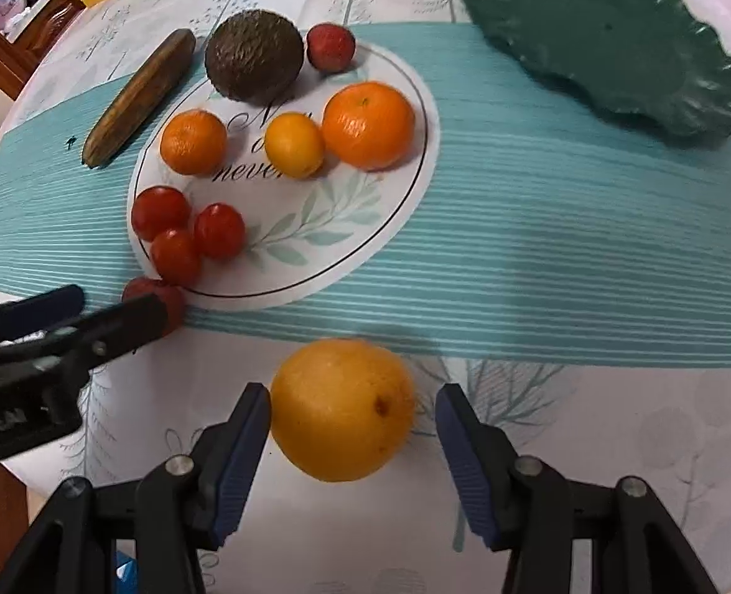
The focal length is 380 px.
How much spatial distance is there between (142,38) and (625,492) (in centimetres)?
49.5

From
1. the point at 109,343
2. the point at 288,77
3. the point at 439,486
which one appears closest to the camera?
the point at 109,343

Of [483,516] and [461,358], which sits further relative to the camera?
[461,358]

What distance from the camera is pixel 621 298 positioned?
0.149 metres

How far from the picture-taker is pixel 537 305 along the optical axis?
0.511 feet

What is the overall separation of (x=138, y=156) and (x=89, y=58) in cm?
28.1

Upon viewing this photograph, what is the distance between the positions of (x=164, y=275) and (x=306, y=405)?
111mm

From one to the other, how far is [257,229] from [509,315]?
0.423 ft

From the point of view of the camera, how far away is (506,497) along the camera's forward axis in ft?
0.229

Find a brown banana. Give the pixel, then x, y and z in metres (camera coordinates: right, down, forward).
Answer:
(137, 97), at (-0.164, -0.144, 0.211)

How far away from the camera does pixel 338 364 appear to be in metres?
0.117

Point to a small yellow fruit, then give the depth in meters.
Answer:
[293, 144], 0.170 meters

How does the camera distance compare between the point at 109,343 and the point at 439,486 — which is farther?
the point at 439,486

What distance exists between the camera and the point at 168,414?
169 mm

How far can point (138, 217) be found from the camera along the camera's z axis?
6.97 inches

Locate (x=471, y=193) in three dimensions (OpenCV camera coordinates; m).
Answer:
(0.052, -0.050, 0.175)

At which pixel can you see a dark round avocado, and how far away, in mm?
[253, 53], 168 mm

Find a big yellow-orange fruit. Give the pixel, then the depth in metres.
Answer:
[343,409], 0.111 metres

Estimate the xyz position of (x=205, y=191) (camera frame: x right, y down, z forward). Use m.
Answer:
(-0.093, -0.062, 0.203)

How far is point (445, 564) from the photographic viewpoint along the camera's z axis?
0.131 metres

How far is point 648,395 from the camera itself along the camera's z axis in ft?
0.441

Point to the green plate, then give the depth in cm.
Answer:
[607,32], 18.4 cm
